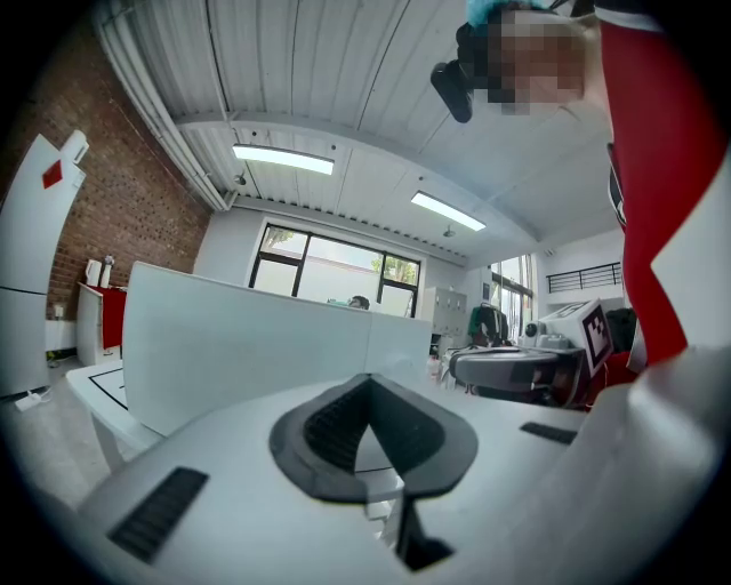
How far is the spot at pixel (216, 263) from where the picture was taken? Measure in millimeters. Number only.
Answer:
2431
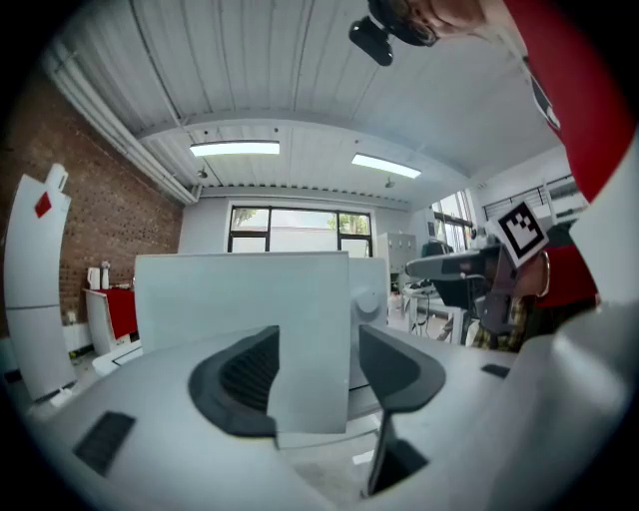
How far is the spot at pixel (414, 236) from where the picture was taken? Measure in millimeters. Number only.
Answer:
3269
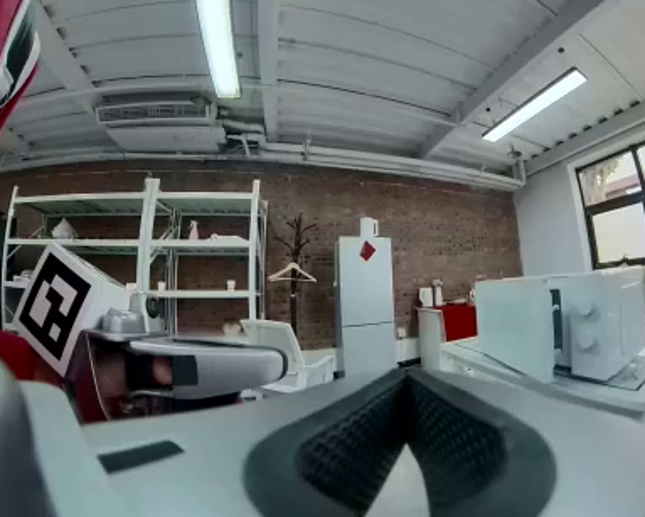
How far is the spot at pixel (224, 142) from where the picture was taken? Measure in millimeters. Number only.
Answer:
2578
